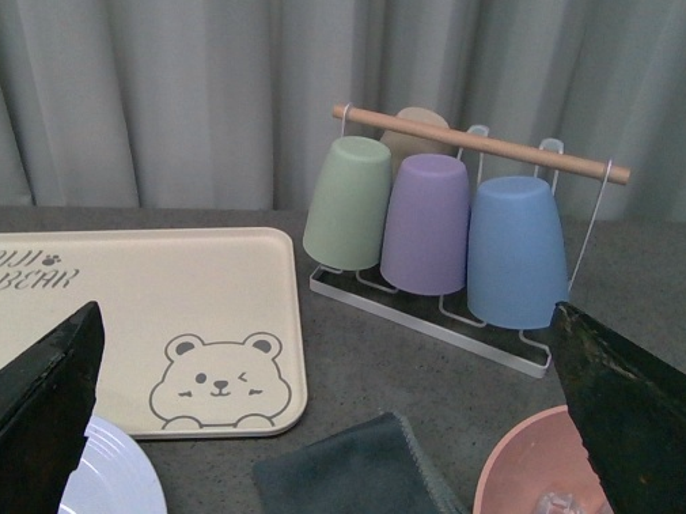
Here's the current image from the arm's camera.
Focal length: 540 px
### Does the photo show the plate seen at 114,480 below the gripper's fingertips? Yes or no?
Yes

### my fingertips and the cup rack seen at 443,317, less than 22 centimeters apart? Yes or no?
No

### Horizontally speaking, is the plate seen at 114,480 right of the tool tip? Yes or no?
No

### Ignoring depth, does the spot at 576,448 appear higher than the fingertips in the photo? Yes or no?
No

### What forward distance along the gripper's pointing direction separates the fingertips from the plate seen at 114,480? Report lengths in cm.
13.9 centimeters

